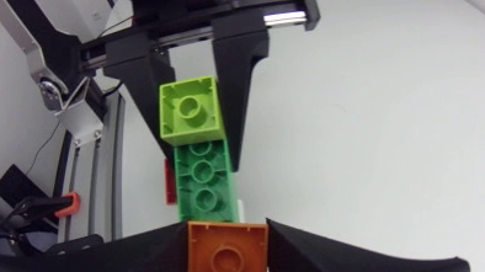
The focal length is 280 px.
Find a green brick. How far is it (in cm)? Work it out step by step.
Position in the image: (191, 123)
Edge pixels: (161, 117), (218, 107)
Size in pixels = sqrt((218 - 161)^2 + (117 - 107)^2) = 58 px
Physical size ≈ 3.1 cm
Depth = focal length * physical size / size in pixels = 280 * 3.1 / 58 = 15.0 cm
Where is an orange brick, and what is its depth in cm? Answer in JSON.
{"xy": [227, 244], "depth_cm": 10.7}
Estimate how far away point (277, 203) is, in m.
0.29
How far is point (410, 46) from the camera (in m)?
0.39
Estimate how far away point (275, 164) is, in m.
0.32
